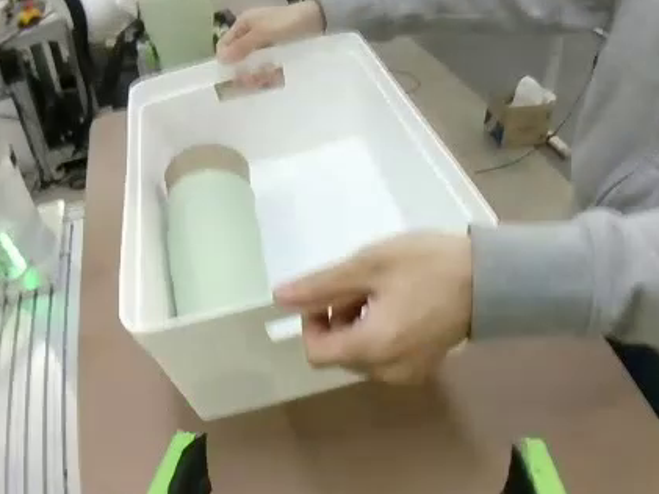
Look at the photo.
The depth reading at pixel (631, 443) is 19.7 in.
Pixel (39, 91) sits 95.1 in from the camera.
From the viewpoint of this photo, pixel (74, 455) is 26.0 in away.
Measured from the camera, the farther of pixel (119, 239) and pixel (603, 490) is pixel (119, 239).
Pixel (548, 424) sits 20.7 in from the camera.
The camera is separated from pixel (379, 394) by 22.3 in.
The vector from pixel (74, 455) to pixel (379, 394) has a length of 16.6 in.
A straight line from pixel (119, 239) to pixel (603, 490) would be 26.9 in long.
